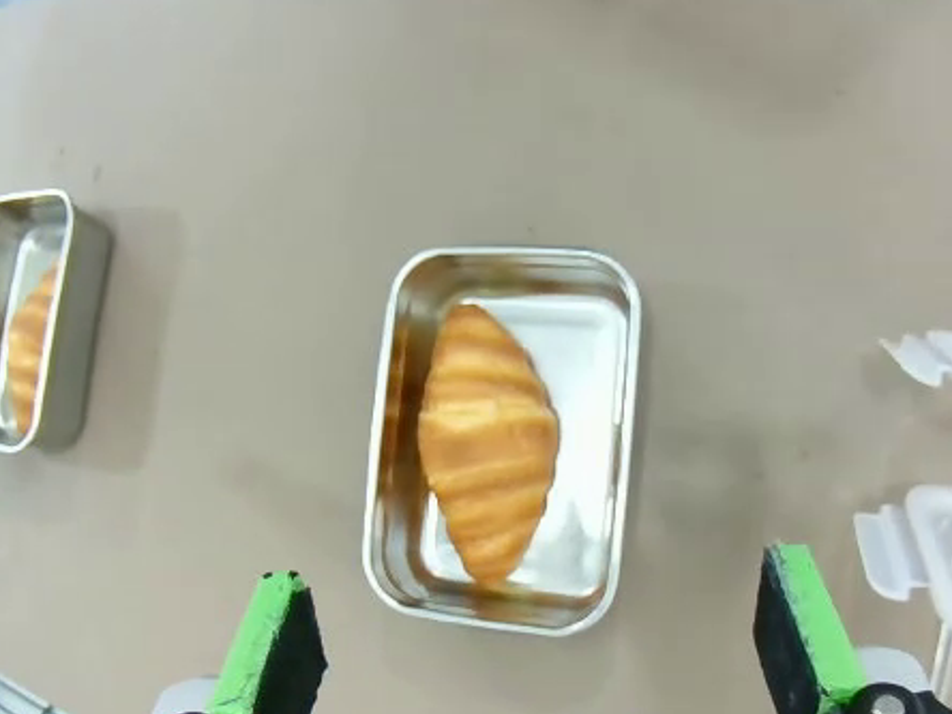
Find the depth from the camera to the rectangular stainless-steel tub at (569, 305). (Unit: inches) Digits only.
16.8
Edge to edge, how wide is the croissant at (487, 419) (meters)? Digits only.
0.070
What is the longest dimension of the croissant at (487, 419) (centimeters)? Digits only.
14.1
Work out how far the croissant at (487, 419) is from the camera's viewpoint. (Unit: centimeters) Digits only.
37.9
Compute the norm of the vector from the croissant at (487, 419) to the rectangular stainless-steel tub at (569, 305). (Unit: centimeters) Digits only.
8.8
